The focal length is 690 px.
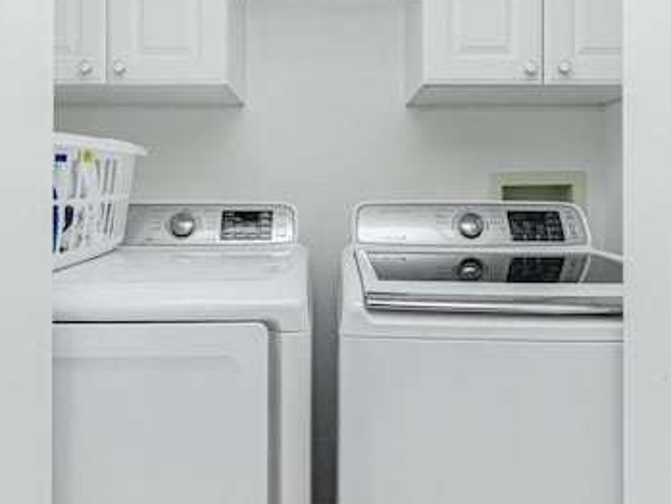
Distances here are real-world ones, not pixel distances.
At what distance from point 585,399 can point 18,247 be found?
86 cm

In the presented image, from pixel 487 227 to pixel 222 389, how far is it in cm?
113

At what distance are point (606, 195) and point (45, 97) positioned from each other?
5.66 feet

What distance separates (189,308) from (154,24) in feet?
3.14

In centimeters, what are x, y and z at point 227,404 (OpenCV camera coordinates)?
(-16, 23, 107)

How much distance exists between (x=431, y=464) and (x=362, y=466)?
0.36 feet

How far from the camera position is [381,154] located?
213 cm

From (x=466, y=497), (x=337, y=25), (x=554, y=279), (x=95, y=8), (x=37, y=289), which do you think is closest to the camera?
(x=37, y=289)

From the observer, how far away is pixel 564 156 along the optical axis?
2.14 m

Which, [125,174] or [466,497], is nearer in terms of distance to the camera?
[466,497]

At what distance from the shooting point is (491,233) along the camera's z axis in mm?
1978

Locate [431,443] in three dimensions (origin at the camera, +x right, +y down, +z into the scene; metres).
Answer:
(0.15, 0.30, 1.12)

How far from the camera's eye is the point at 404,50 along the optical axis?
2077 mm

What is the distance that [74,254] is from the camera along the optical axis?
4.82 feet

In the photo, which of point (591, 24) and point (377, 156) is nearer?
point (591, 24)

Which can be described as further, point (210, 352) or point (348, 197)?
point (348, 197)

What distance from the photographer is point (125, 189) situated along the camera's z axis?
181 centimetres

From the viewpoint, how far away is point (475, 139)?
2.13 m

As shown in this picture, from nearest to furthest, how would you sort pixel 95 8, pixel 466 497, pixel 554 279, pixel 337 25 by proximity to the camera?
pixel 466 497, pixel 554 279, pixel 95 8, pixel 337 25

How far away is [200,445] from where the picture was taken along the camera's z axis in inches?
42.3

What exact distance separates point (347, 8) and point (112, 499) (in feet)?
5.06

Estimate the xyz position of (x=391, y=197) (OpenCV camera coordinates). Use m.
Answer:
(0.17, -0.17, 2.15)

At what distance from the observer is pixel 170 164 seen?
212cm
